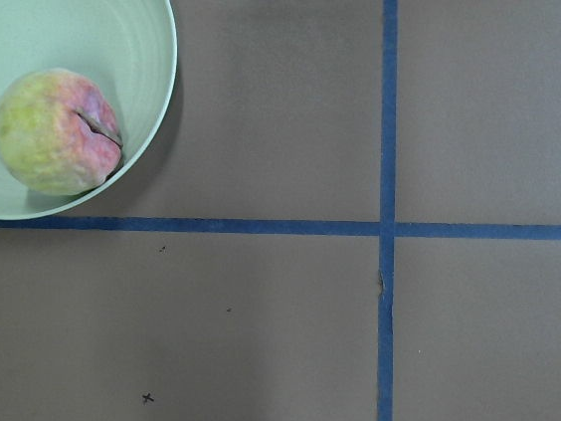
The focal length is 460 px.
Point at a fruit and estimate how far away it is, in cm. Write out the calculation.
Location: (58, 138)
Opposite edges: (41, 71), (71, 194)
Size in the image = sqrt((71 - 41)^2 + (194 - 71)^2) = 127 px
Real size ≈ 7.6 cm
Distance from the camera = focal length * real size / size in the image = 460 * 7.6 / 127 = 27.5 cm
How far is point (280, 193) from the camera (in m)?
0.330
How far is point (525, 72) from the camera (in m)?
0.322
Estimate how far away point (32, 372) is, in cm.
33.6
